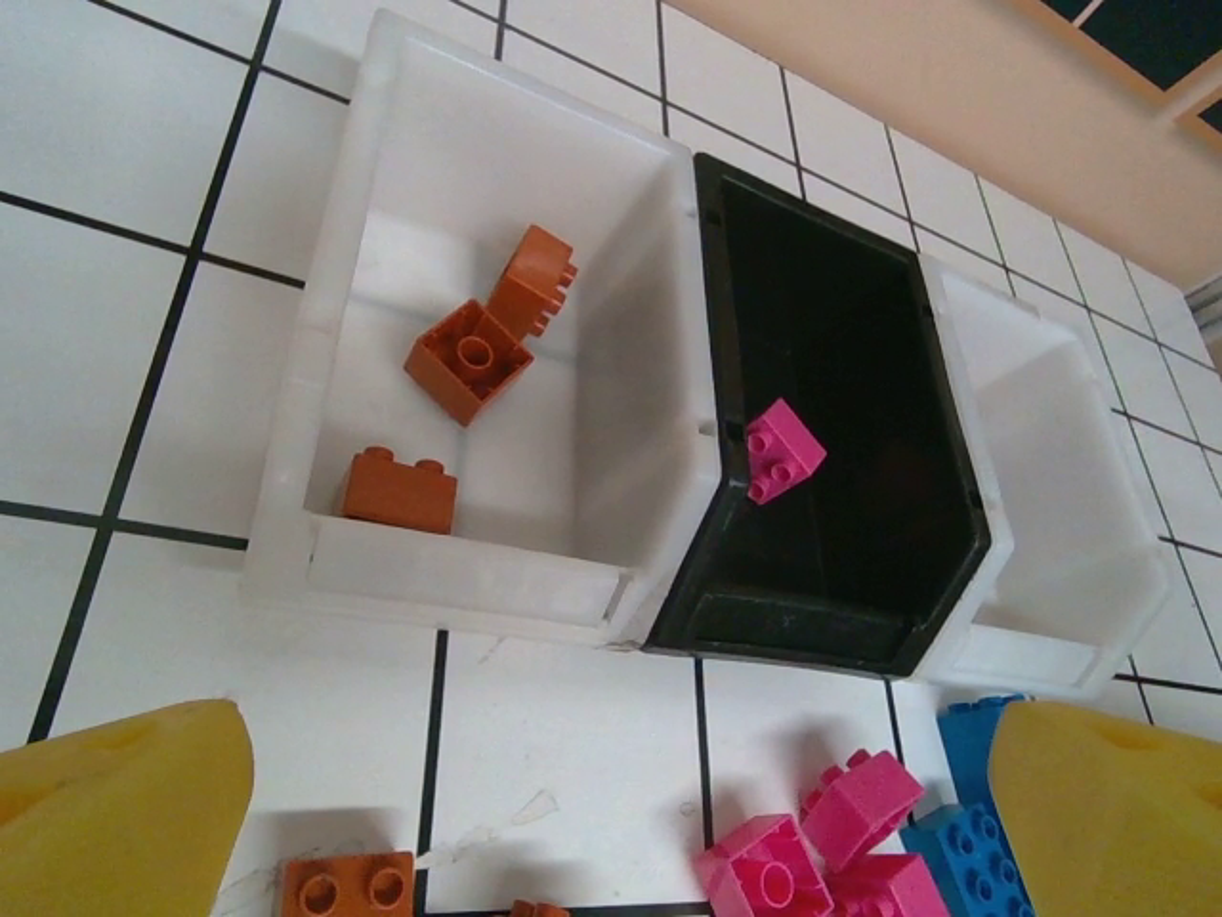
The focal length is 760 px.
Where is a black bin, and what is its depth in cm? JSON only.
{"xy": [842, 574], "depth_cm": 32.4}
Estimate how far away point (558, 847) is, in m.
0.234
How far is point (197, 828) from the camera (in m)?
0.084
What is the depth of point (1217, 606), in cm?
50.1
